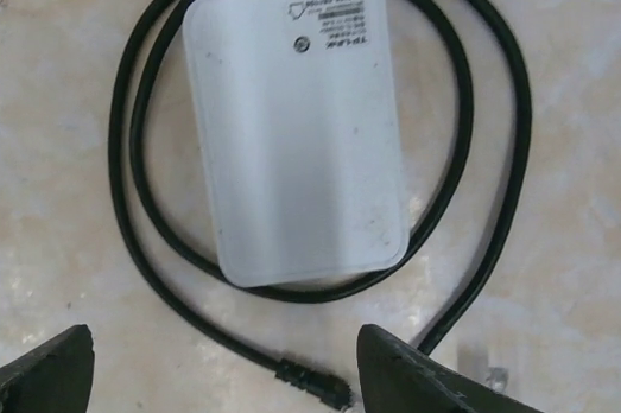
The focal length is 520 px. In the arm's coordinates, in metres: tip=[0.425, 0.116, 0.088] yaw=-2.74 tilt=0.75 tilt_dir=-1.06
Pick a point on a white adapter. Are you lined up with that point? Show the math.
White adapter: pixel (293, 128)
Going straight down, the gripper lands at: (243, 292)
Offset right in the picture ≈ 0.019 m
Offset up in the picture ≈ 0.063 m
Picture right, in the arm's axes = (cos(yaw), sin(yaw)) = (cos(-2.74), sin(-2.74)) = (-0.920, -0.391)
Picture up, in the arm's axes = (-sin(yaw), cos(yaw)) = (0.391, -0.920)
Move = offset right × picture right + offset up × picture up = 0.019 × (-0.920, -0.391) + 0.063 × (0.391, -0.920) = (0.007, -0.065) m
Target = tip + move = (0.425, 0.116) + (0.007, -0.065) = (0.432, 0.051) m
Length of the move = √(0.007² + (-0.065)²) = 0.065 m
Lined up (within 0.02 m)? 0.065 ≥ 0.02, so no
